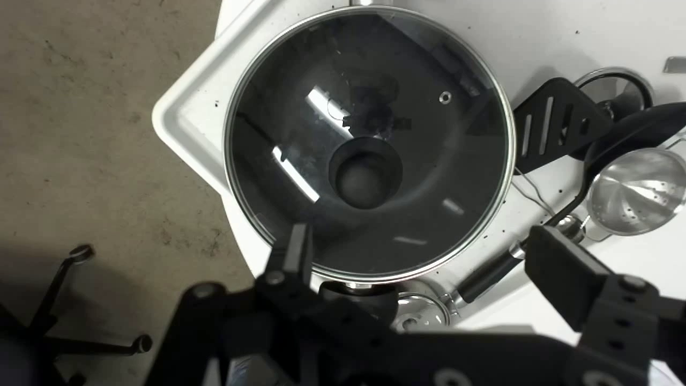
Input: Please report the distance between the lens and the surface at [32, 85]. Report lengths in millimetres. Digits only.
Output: 1183
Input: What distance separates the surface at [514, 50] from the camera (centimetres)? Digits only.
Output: 38.2
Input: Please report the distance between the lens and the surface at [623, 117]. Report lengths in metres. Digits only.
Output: 0.384
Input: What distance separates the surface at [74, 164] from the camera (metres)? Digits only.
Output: 1.290
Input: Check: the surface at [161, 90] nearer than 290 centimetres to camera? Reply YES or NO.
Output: YES
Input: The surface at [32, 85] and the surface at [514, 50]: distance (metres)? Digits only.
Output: 1.377
